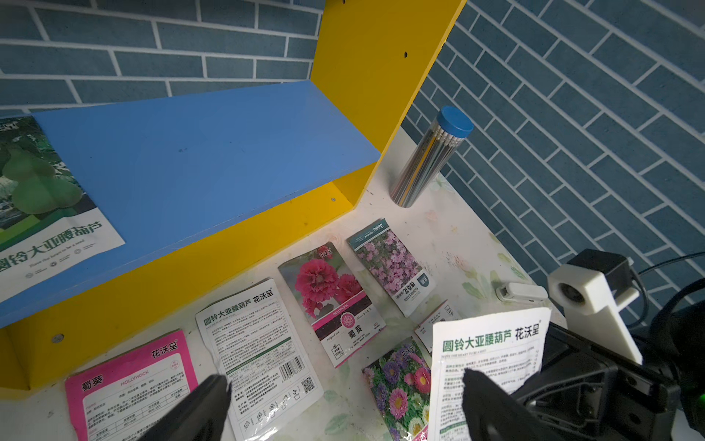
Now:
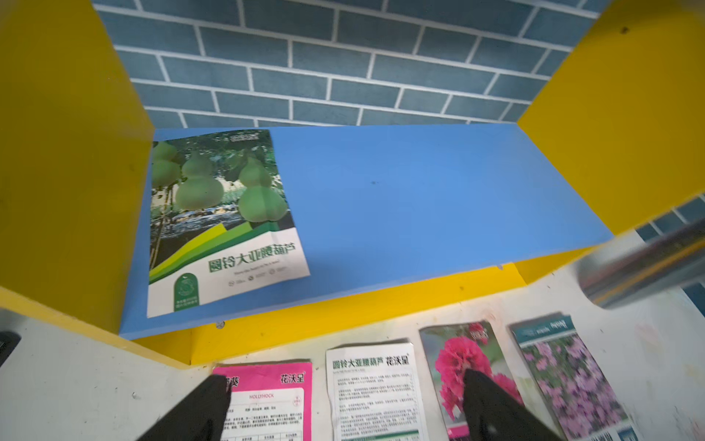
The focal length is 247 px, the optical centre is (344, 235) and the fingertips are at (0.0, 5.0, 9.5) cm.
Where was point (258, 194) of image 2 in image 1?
[37, 186]
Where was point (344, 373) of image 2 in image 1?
[216, 324]
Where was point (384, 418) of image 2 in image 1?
[260, 341]
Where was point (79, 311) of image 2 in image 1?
out of view
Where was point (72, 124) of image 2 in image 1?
out of view
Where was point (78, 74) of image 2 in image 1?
out of view
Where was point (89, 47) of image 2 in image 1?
out of view
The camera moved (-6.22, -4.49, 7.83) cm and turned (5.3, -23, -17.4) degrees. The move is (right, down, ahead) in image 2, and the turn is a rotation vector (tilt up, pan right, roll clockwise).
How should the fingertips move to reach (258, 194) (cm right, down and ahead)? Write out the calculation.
Same point in image 1: (37, 186)
Lens distortion: small
Corrected for the turn = (37, 186) rotated by (-5.3, 23, 17.4) degrees = (229, 169)
Disparity in x = 229 - 258 = -29 px
Pixels from centre = 229 - 344 = -115 px
Depth = (focal length * move right - pixels from centre * move ahead) / disparity = (247 * (-6.22) - (-115) * 7.83) / (-29) = (-1536.34 - (-900.45)) / (-29) = -635.89 / (-29) = 21.9 cm
Right of the camera: about -7.6 cm
Down from the camera: about -3.4 cm
From the fingertips = (right, down, depth) - fingertips = (-7.6, -3.4, 21.9) - (0.0, 5.0, 9.5) = (-7.6, -8.4, 12.4) cm
Would the fingertips close on that exact spot? no
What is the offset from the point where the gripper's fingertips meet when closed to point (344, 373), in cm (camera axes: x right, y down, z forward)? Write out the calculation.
Same point in image 1: (216, 324)
Lens distortion: small
Corrected for the turn = (216, 324) rotated by (-5.3, 23, 17.4) degrees = (301, 313)
Disparity in y = 313 - 373 = -60 px
Pixels from centre = 313 - 235 = 78 px
Depth = (focal length * move down - pixels from centre * move ahead) / disparity = (247 * (-4.49) - 78 * 7.83) / (-60) = (-1109.03 - 610.74) / (-60) = -1719.77 / (-60) = 28.7 cm
Right of the camera: about 0.0 cm
Down from the camera: about 14.9 cm
From the fingertips = (right, down, depth) - fingertips = (0.0, 14.9, 28.7) - (0.0, 5.0, 9.5) = (0.0, 9.9, 19.2) cm
Would the fingertips close on that exact spot? no
